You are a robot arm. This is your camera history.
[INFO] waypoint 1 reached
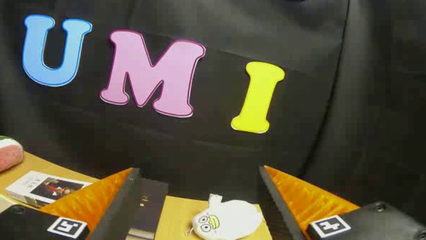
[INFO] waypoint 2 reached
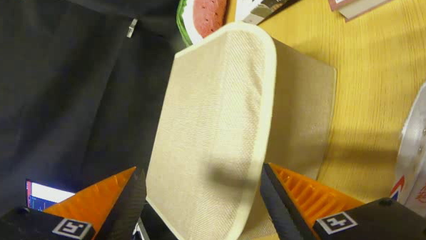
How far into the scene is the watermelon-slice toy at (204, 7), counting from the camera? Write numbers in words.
Twenty-one inches.
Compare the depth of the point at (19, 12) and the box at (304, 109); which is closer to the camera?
The box at (304, 109).
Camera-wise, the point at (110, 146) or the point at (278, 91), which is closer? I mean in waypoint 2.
The point at (278, 91).
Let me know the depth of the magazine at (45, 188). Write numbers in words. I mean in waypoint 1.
Twenty-one inches.
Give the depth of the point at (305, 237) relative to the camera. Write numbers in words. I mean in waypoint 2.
Three inches.
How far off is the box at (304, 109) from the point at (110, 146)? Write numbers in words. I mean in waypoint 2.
Forty-one inches.
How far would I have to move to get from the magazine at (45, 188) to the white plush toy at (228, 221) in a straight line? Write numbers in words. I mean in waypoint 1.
Twenty inches.
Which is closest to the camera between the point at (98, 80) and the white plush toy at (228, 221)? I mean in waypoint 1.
The white plush toy at (228, 221).
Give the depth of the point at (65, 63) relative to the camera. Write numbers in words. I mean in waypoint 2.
Thirty-seven inches.
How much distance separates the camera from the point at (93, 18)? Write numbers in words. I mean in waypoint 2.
Thirty-seven inches.
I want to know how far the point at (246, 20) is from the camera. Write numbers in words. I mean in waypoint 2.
Eighteen inches.
